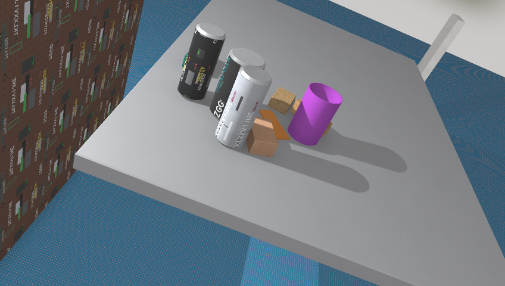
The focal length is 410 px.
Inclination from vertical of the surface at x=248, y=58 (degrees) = 90
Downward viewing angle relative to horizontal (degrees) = 34
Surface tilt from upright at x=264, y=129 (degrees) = 90
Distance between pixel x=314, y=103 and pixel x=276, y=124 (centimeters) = 9.6
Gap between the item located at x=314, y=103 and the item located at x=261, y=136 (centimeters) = 5.4
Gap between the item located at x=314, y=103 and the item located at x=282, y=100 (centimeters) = 2.9
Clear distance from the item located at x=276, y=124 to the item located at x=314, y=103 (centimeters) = 0.9
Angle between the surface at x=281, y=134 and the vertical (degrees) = 90
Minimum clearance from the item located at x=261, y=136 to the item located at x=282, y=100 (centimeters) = 9.3
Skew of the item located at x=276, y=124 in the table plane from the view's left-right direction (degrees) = 67
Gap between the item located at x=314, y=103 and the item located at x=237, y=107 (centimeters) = 11.1
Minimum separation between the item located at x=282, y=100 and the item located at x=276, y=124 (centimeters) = 1.3
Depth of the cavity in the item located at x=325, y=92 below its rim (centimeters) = 9.1
